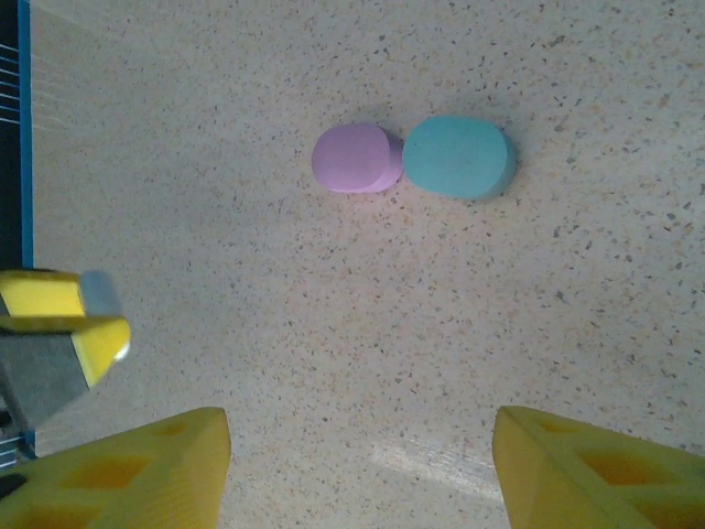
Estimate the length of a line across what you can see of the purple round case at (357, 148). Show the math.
Actual size ≈ 4.2 cm
Edges: (357, 122), (357, 193)
Apparent size = 193 - 122 = 71 px
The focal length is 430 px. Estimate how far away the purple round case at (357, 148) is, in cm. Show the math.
Distance = focal length * actual size / apparent size = 430 * 4.2 / 71 = 25.4 cm
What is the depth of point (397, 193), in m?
0.271
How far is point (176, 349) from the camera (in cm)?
41.6
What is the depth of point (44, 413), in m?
0.215
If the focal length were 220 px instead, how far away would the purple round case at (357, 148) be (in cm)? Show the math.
Distance = focal length * actual size / apparent size = 220 * 4.2 / 71 = 13.0 cm
